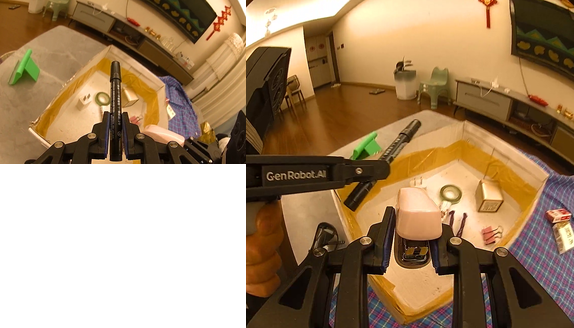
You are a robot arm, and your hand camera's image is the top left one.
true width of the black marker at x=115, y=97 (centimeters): 1.3
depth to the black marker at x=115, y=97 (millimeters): 128
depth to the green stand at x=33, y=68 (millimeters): 237
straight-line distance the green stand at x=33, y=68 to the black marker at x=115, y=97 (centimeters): 26.1
